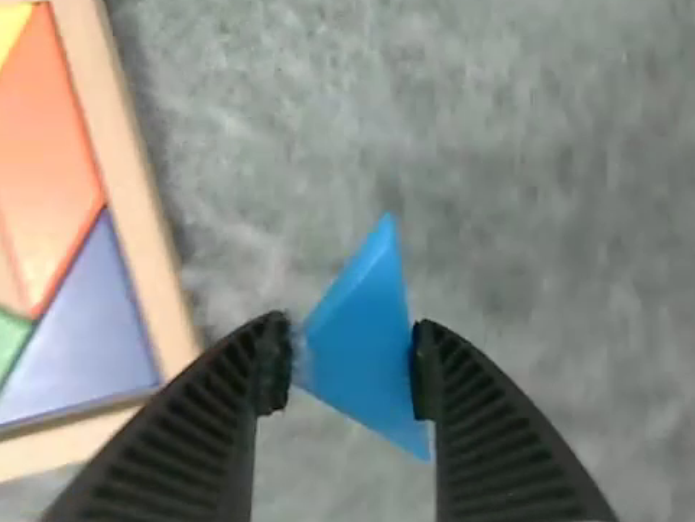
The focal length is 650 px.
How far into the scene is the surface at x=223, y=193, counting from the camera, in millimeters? Approximately 172 mm
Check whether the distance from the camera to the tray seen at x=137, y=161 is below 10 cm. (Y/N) N
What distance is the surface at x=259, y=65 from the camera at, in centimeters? Approximately 16.7 cm
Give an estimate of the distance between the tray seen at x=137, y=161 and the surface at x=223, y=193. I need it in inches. Approximately 0.9 in
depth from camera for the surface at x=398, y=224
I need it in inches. Approximately 6.9 in
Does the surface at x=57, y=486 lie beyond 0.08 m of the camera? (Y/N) Y
